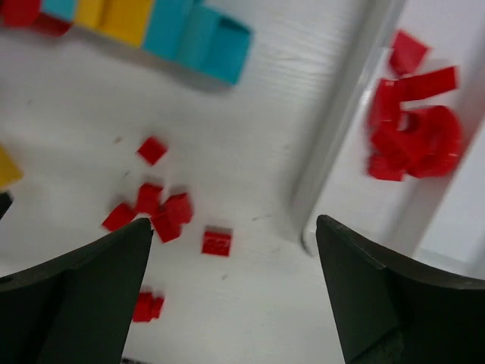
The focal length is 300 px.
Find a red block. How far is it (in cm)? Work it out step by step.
Location: (123, 214)
Opposite edges: (108, 229), (130, 207)
Apparent span = √((130 - 108)² + (229 - 207)²) = 31 px
Real span ≈ 2.3 cm
Depth = focal length × real span / apparent span = 300 × 2.3 / 31 = 22.3 cm
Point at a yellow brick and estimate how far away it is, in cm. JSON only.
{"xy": [125, 19], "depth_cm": 15.7}
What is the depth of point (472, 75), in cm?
20.8
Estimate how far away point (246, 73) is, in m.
0.21
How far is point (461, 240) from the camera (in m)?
0.24
